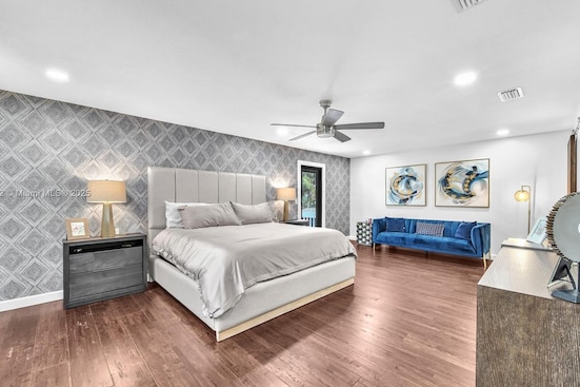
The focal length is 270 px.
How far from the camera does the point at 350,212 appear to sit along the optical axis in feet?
25.1

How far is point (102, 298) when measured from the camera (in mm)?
3218

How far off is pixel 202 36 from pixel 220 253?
69.8 inches

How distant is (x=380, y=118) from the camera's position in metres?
3.92

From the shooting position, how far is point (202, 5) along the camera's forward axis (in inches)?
65.6

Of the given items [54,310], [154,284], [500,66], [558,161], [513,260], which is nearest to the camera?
[513,260]

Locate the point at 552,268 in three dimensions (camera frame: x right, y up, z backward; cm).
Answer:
(140, -40, -142)

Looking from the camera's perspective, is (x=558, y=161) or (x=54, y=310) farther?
(x=558, y=161)

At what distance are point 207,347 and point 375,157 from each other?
20.2 ft

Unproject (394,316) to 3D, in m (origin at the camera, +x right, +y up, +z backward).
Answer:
(1.08, -1.27, -2.74)

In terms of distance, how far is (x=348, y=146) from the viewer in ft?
19.3

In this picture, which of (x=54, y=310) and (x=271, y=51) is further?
(x=54, y=310)

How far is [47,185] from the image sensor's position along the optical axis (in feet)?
10.7

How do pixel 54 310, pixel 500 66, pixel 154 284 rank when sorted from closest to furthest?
pixel 500 66
pixel 54 310
pixel 154 284

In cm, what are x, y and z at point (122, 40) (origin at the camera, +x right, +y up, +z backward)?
(-127, 115, -204)

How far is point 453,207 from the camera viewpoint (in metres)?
5.79

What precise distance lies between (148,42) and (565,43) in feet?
10.4

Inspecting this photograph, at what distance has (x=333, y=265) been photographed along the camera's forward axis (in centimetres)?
338

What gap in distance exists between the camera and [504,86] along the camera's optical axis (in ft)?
9.14

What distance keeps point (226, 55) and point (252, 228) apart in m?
2.34

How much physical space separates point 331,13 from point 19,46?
7.99 ft

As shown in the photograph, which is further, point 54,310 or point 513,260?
point 54,310

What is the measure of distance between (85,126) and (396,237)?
581 centimetres
